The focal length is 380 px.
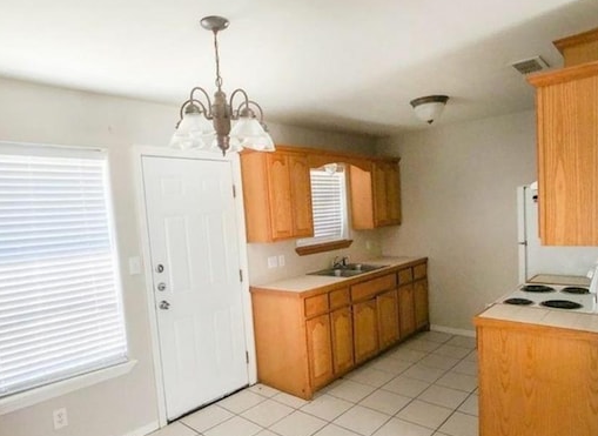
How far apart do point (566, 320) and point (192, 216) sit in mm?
2586

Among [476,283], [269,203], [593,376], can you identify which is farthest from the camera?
[476,283]

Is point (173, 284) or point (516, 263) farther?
point (516, 263)

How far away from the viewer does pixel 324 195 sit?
430 cm

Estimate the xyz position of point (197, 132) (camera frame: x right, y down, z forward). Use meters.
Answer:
(-0.44, -0.37, 1.74)

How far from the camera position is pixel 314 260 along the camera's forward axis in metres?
4.04

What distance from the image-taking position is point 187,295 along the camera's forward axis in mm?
3041

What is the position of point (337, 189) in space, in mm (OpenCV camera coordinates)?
(453, -319, 4448)

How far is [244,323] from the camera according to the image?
11.2 ft

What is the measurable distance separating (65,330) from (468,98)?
3471 mm

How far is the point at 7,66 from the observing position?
216 centimetres

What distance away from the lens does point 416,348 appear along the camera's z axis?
4006mm

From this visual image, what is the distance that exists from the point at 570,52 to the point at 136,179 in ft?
9.17

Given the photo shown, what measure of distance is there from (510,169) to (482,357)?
99.2 inches

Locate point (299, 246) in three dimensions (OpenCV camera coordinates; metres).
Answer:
(0.00, 0.29, 3.89)

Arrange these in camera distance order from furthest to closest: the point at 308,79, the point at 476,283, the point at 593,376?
the point at 476,283
the point at 308,79
the point at 593,376

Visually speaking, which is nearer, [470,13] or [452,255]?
[470,13]

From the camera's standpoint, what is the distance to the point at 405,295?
13.7 ft

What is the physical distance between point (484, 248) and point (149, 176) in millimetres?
3415

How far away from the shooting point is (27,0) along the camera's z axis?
1.56m

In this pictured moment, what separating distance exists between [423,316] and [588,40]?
10.6ft

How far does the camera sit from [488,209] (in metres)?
4.07

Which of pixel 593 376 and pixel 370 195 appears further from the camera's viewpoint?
pixel 370 195
